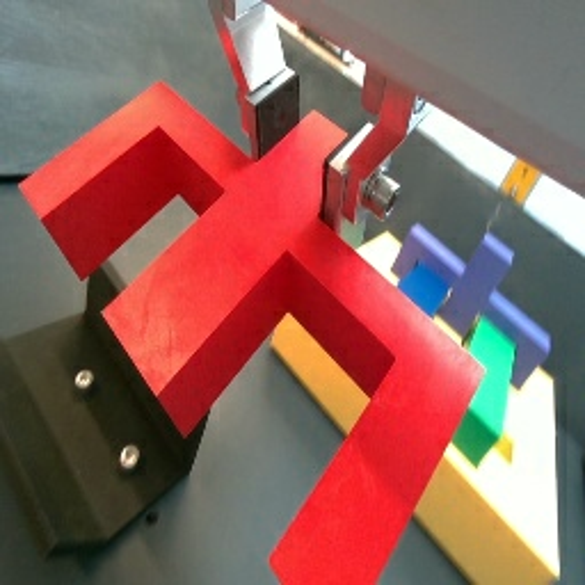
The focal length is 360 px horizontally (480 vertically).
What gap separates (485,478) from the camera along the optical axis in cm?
25.0

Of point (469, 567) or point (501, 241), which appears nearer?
point (469, 567)

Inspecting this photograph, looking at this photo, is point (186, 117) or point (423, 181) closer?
point (186, 117)

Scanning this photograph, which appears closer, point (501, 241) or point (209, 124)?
point (209, 124)

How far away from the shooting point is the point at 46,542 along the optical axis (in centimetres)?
14.4

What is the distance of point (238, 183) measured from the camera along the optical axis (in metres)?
0.129

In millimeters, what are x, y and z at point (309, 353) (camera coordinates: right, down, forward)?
(20, 39, 302)

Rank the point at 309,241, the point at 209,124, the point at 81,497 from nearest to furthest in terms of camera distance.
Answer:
the point at 309,241 → the point at 209,124 → the point at 81,497

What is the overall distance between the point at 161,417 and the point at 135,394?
0.026 m

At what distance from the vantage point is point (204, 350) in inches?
4.19

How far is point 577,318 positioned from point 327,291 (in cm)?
47.5

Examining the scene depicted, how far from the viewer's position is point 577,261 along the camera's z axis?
430mm

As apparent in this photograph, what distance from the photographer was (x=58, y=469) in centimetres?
18.1

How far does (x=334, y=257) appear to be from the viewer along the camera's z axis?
0.380ft

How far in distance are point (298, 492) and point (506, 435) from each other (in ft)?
0.603

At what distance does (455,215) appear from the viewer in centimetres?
50.1

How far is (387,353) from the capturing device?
0.103 metres

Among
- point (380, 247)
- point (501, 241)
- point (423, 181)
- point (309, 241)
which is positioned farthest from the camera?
point (423, 181)

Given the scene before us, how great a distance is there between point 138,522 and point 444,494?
0.205 m

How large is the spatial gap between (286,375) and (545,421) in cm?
24.9

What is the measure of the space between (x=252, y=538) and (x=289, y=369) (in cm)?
12.4

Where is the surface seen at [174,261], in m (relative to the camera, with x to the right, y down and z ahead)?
(-0.036, -0.007, 0.116)

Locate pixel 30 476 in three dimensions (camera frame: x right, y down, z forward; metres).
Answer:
(-0.113, 0.061, 0.157)
